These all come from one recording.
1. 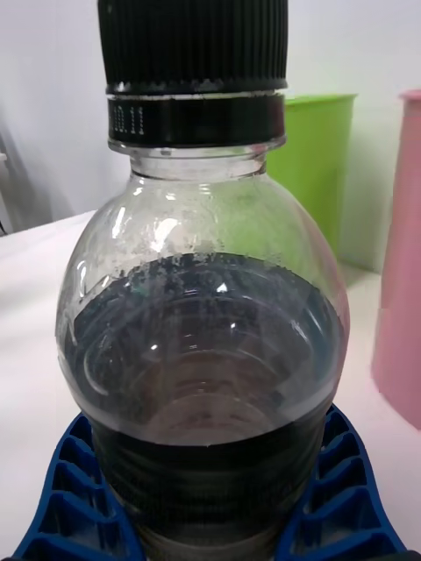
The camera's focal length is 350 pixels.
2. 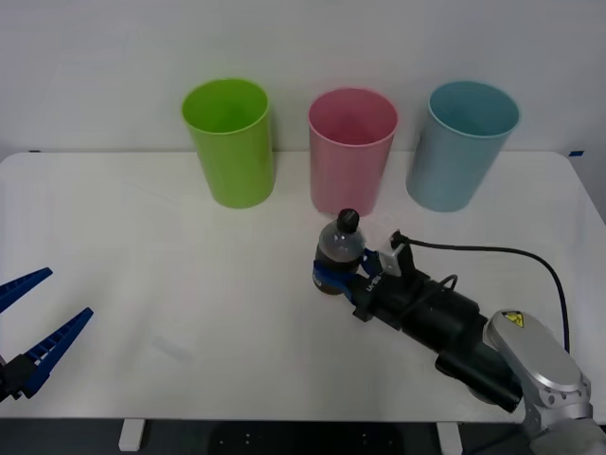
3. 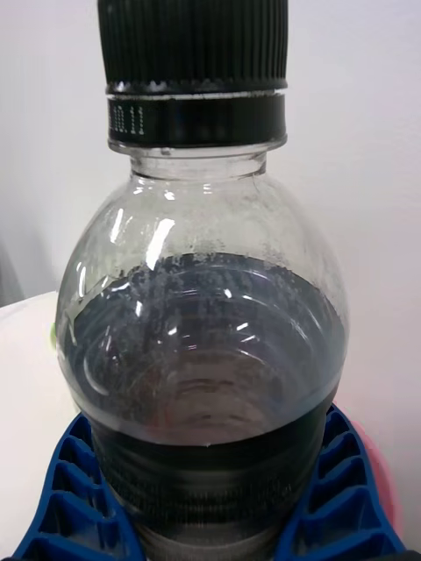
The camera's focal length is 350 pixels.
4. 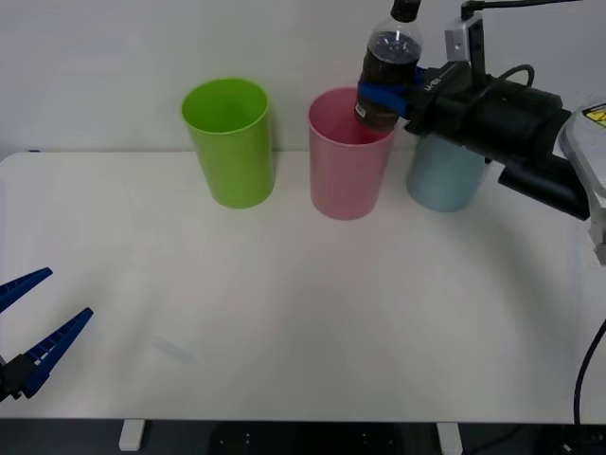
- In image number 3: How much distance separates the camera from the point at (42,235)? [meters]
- 0.891 m
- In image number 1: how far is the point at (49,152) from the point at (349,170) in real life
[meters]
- 1.171 m
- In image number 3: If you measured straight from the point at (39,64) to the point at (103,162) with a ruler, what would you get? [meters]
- 0.240 m
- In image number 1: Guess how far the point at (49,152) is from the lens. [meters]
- 1.260 m
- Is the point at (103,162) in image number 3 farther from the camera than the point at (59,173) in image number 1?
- no
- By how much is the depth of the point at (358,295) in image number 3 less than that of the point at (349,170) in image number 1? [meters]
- 0.145 m
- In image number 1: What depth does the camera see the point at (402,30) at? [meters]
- 0.339 m
